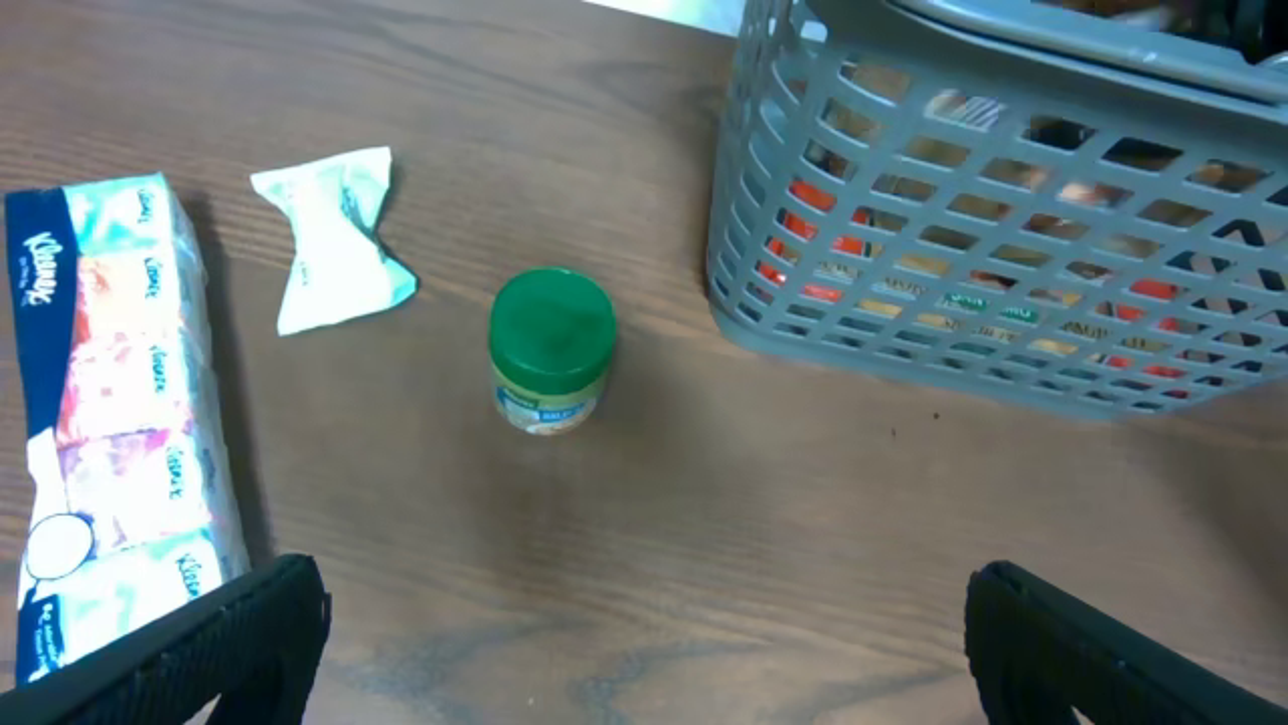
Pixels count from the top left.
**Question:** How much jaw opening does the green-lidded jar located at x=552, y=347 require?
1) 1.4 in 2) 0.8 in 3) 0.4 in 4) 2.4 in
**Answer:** 4)

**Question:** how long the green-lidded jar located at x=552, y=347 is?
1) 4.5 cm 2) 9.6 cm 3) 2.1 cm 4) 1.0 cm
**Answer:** 2)

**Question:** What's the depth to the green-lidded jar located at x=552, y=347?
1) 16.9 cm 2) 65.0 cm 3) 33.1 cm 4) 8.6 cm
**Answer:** 3)

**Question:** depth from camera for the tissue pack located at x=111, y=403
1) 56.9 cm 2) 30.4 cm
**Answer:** 2)

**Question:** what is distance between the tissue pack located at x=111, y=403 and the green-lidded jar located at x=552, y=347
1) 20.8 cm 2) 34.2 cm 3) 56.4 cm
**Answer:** 1)

